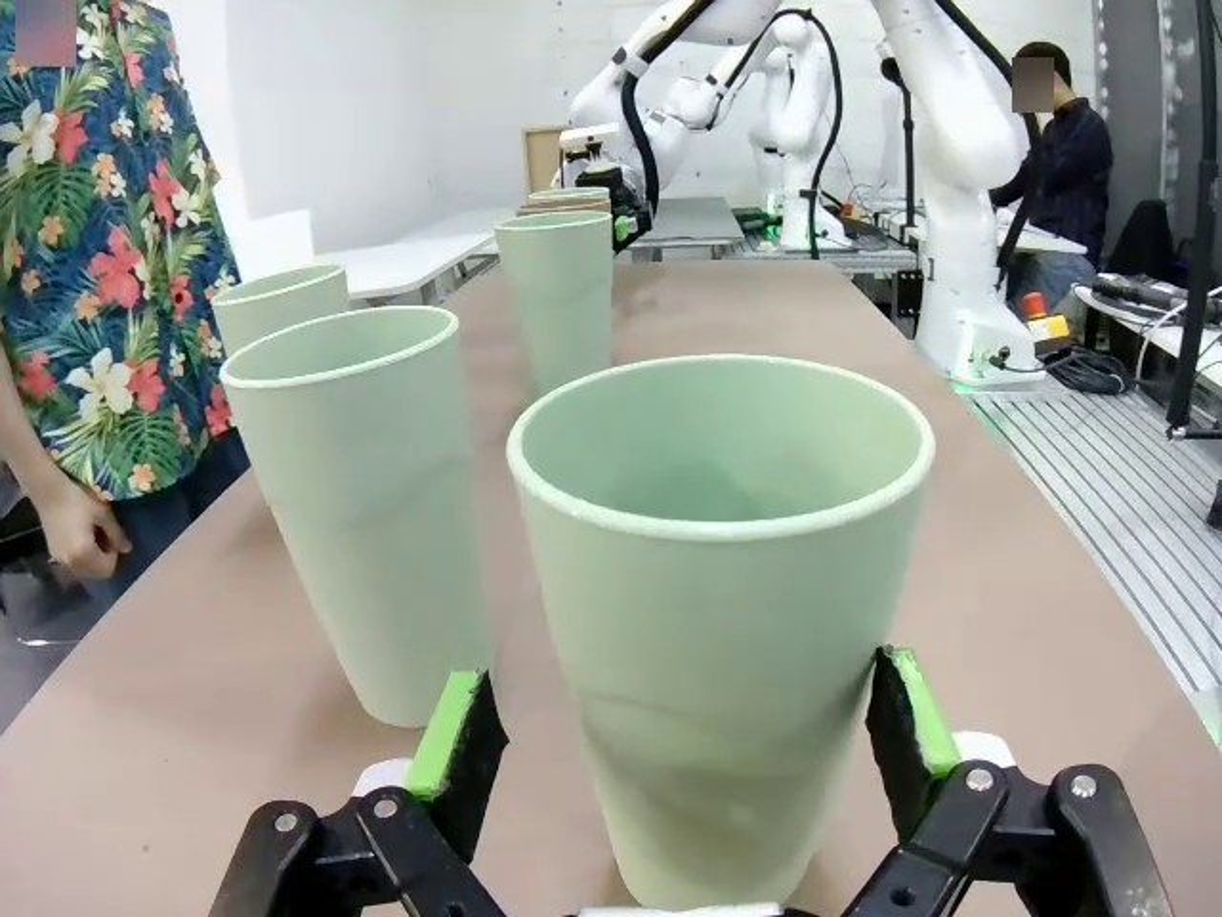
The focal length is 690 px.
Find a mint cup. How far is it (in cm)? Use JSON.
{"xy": [722, 505], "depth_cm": 19.0}
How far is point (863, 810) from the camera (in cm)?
22.6
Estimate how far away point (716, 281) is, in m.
0.971
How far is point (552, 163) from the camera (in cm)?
231.2
